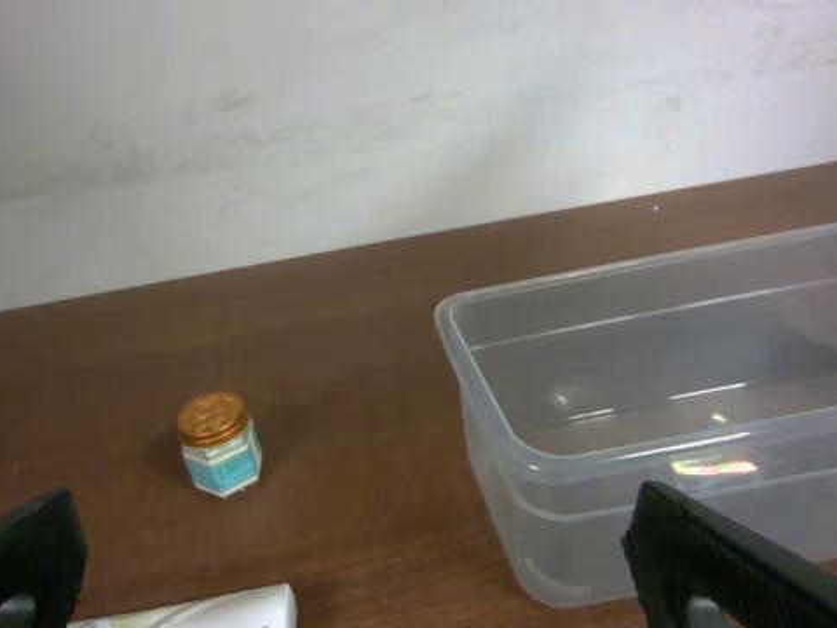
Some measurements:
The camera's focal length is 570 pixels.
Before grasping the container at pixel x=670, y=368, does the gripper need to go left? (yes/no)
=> no
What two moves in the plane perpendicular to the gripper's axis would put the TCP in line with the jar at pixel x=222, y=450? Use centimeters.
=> 8 to the left / 13 down
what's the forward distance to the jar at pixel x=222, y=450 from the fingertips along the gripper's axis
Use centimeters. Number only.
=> 18
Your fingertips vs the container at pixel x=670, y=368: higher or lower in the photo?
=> lower
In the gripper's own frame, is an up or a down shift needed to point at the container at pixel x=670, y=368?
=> down
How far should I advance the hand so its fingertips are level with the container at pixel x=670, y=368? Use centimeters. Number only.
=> 22
